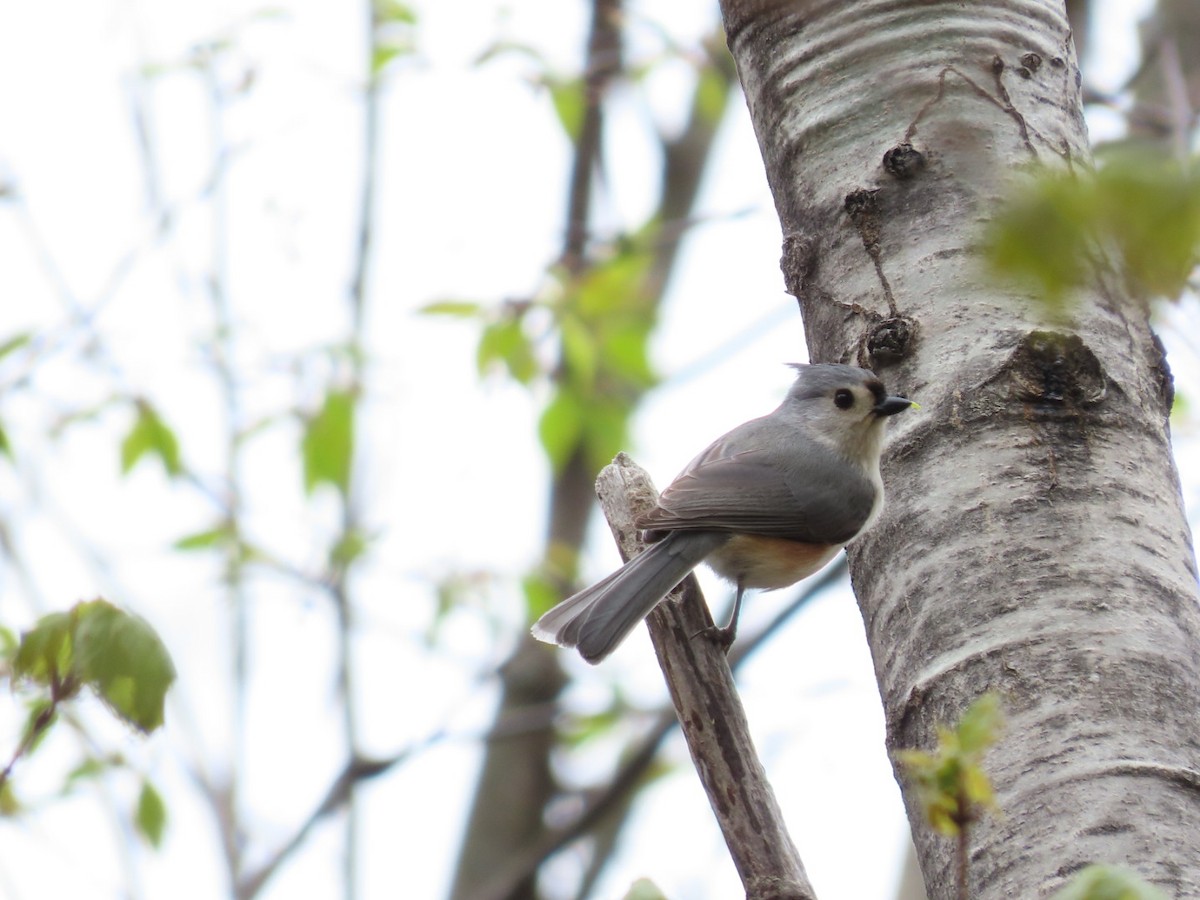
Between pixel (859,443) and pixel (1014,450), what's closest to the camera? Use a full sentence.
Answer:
Between pixel (1014,450) and pixel (859,443), the nearer to the camera turns out to be pixel (1014,450).
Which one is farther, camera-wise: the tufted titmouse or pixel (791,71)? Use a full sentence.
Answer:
Comparing pixel (791,71) and the tufted titmouse, the more distant object is the tufted titmouse.
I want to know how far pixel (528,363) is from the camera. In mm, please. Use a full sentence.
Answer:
The photo places pixel (528,363) at a depth of 994 mm.
